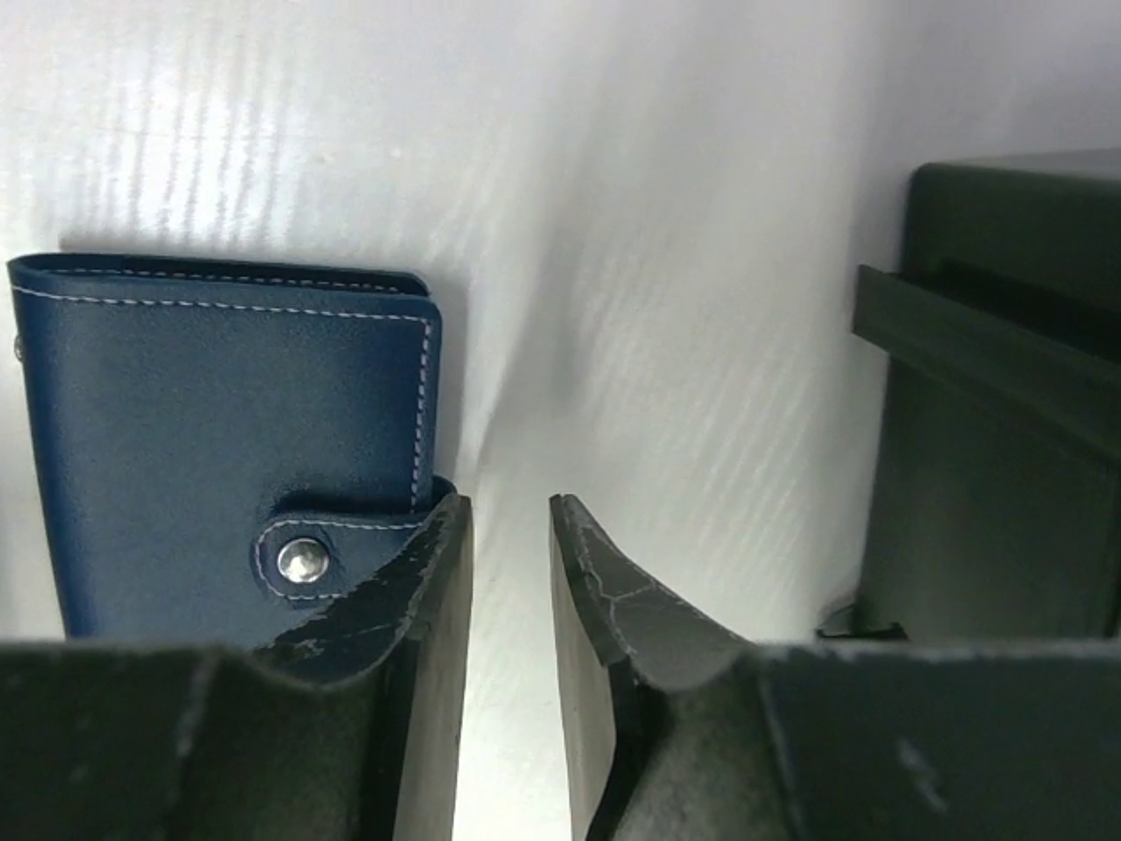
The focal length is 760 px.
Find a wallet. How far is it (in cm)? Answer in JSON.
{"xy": [233, 377], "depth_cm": 13.7}
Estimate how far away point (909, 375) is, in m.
0.152
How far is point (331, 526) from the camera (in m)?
0.148
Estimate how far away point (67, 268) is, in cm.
13.4
